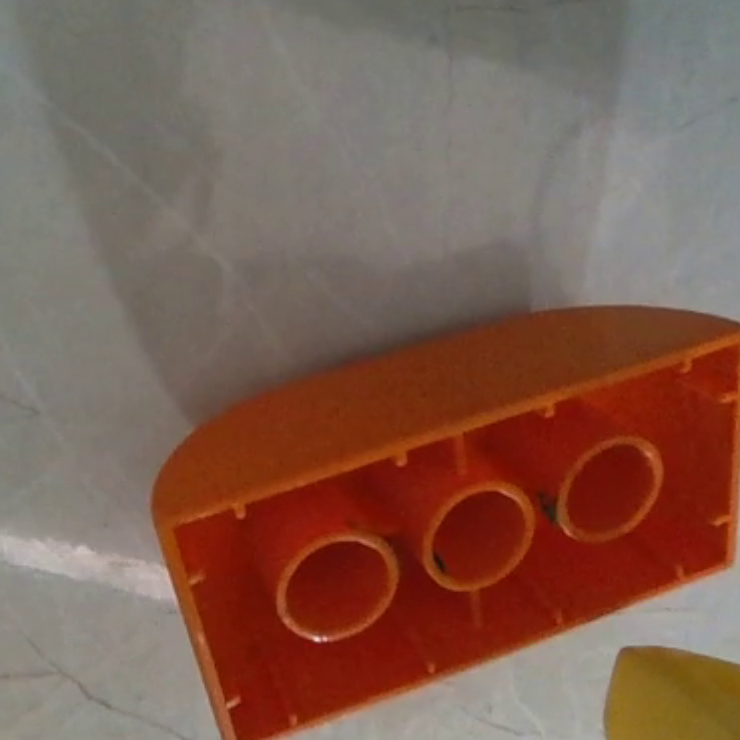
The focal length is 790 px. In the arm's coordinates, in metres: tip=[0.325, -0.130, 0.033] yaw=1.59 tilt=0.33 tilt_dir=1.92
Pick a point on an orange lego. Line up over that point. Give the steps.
Orange lego: at (402, 516)
Going straight down, the gripper lands at: (284, 691)
Gap right in the image ≈ 0.010 m
Gap up in the image ≈ 0.025 m
Image right, in the arm's axes = (cos(yaw), sin(yaw)) = (cos(1.59), sin(1.59)) = (-0.019, 1.000)
Image up, in the arm's axes = (-sin(yaw), cos(yaw)) = (-1.000, -0.019)
Move = gap right · image right + gap up · image up = 0.010 · (-0.019, 1.000) + 0.025 · (-1.000, -0.019) = (-0.025, 0.010) m
New position = tip + move = (0.325, -0.130) + (-0.025, 0.010) = (0.300, -0.120) m
Distance to move = √((-0.025)² + 0.010²) = 0.027 m
Lined up to begin with (within 0.02 m)? 0.027 ≥ 0.02, so no
